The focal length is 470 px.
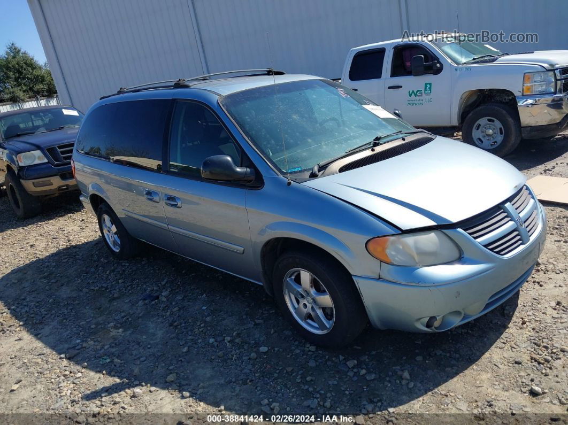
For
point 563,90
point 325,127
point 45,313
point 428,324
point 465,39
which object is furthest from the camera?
point 465,39

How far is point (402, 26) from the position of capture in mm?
11523

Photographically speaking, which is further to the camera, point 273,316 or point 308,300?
point 273,316

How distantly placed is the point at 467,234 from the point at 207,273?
2769mm

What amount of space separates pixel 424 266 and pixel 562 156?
5.33 meters

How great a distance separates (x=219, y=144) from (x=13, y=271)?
3840mm

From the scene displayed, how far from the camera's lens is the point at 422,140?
3.82 metres

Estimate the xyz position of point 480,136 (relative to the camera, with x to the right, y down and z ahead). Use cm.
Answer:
(300, -116, 713)

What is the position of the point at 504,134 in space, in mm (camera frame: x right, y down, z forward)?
(3242, -1150, 6855)

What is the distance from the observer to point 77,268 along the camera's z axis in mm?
5516

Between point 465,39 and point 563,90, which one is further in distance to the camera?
point 465,39

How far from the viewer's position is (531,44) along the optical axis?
1043 centimetres

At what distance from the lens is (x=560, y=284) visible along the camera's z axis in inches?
138

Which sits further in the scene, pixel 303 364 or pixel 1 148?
pixel 1 148

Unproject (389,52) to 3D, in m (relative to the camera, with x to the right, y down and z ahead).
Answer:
(1.80, -2.74, 7.97)

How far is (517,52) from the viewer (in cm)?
1063

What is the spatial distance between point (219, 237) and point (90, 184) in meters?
2.41

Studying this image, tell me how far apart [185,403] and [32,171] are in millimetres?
6199

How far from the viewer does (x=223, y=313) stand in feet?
12.8

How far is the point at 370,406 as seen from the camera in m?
2.65

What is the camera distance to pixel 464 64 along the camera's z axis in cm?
723

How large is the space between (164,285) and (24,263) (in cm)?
259

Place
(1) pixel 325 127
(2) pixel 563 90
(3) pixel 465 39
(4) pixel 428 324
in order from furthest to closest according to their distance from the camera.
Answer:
(3) pixel 465 39 > (2) pixel 563 90 > (1) pixel 325 127 > (4) pixel 428 324
